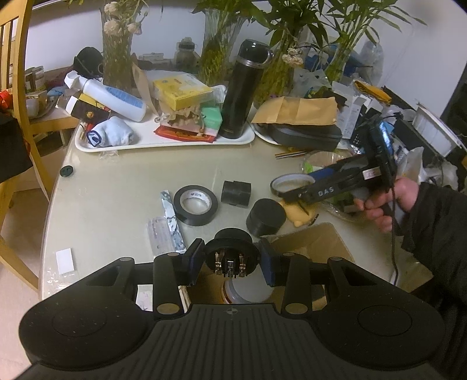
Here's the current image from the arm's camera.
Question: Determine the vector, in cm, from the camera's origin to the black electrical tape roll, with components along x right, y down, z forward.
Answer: (-6.1, 1.7, 36.2)

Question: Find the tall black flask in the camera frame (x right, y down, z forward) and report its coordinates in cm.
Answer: (2.3, -22.2, 42.7)

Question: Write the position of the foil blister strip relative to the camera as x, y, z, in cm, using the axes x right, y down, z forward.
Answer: (-9.0, 3.8, 32.2)

